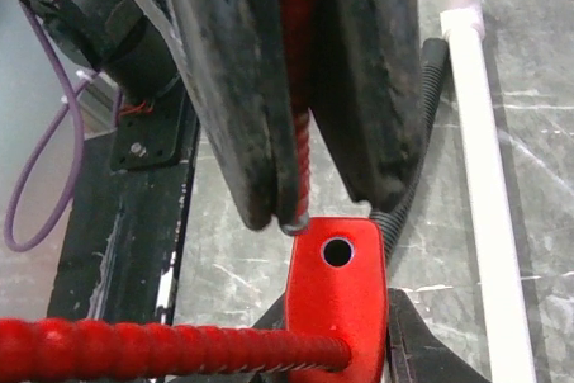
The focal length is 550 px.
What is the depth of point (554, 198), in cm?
37.8
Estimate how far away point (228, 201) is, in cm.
46.0
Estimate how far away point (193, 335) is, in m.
0.060
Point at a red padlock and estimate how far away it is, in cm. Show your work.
Location: (337, 284)
Edges: (285, 306), (387, 306)
Span in the image = 387 - 285 = 102 px
Real span ≈ 1.9 cm
Depth = focal length × real span / span in the image = 550 × 1.9 / 102 = 10.2 cm
